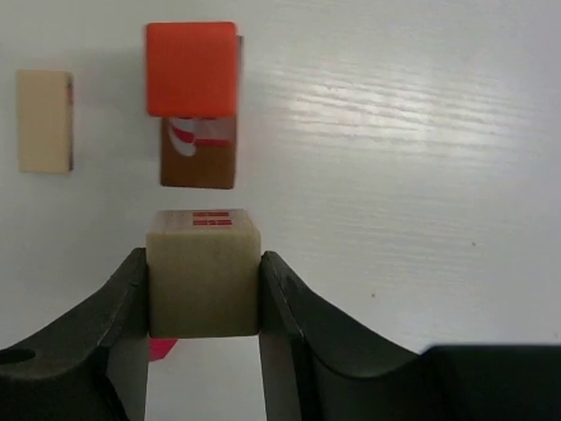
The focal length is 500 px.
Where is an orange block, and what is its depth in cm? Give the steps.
Position in the image: (193, 56)
Opposite edges: (145, 69), (238, 69)
Apparent span = 238 - 145 = 93 px
Actual span ≈ 3.0 cm
Distance = focal length * actual span / apparent span = 500 * 3.0 / 93 = 16.1 cm
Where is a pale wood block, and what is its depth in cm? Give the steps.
Position in the image: (44, 90)
Opposite edges: (44, 71), (44, 172)
Apparent span = 172 - 71 = 101 px
Actual span ≈ 5.9 cm
Distance = focal length * actual span / apparent span = 500 * 5.9 / 101 = 29.2 cm
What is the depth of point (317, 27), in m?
0.28
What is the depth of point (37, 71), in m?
0.28
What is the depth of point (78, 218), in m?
0.31
